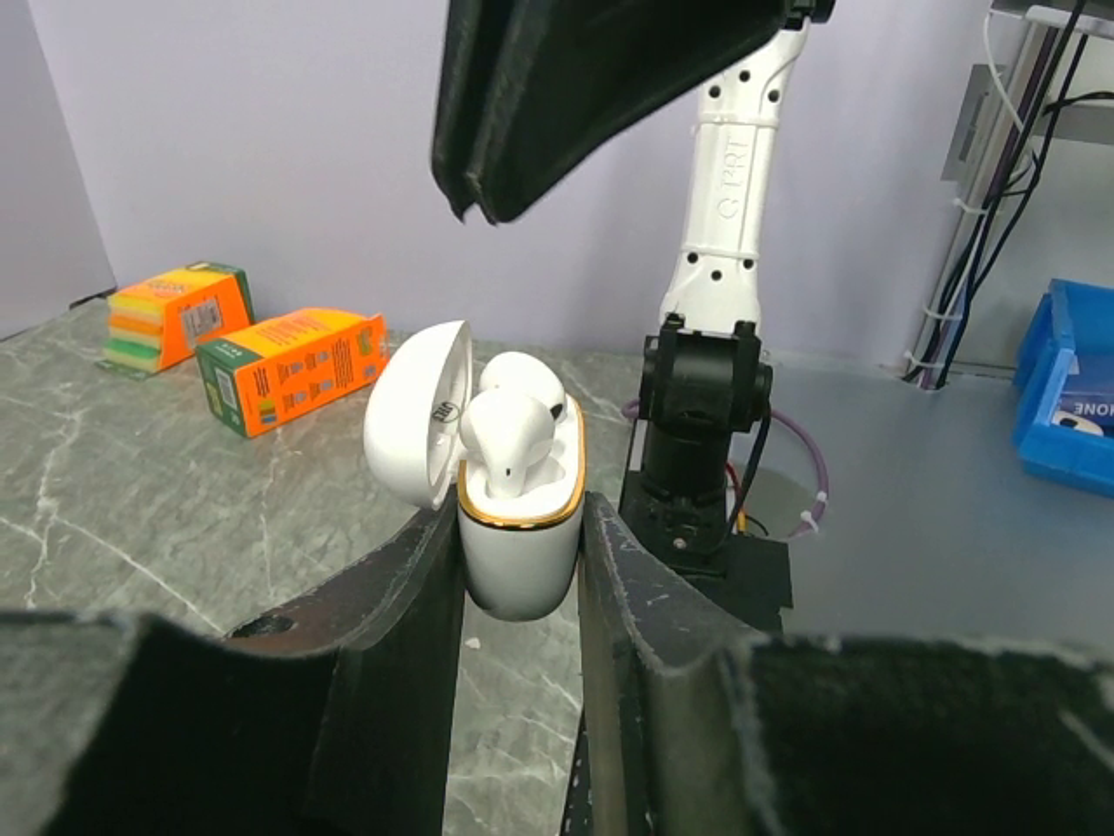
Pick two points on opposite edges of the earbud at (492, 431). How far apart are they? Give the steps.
True size ~ 1.5 cm
Edges: (465, 413), (536, 462)
Size in pixels = sqrt((536 - 465)**2 + (462 - 413)**2) = 86 px
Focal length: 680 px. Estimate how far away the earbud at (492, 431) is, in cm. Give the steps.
Distance = focal length * true size / size in pixels = 680 * 1.5 / 86 = 11.9 cm
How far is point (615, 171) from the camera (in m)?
0.71
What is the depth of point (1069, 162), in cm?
64.5
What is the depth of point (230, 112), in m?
0.76
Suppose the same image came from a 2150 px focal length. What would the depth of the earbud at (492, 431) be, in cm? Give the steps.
Distance = focal length * true size / size in pixels = 2150 * 1.5 / 86 = 37.5 cm
